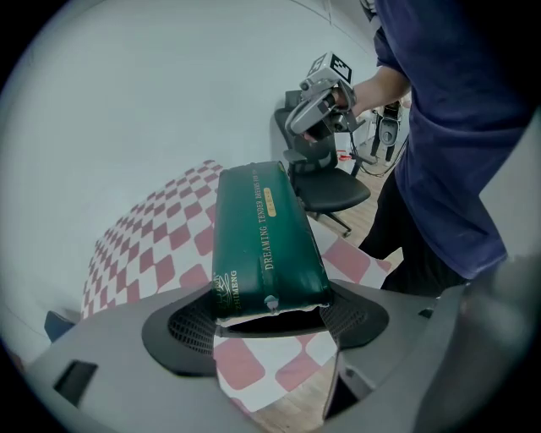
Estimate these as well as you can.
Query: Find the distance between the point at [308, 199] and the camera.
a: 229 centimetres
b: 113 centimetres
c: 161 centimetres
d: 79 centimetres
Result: d
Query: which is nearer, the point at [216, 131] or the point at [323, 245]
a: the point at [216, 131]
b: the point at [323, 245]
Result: b
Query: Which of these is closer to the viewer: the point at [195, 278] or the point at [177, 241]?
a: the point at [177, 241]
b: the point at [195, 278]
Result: b
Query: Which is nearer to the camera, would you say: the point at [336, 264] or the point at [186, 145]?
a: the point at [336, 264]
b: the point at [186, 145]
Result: a
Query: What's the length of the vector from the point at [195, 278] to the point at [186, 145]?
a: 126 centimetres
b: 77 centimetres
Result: b
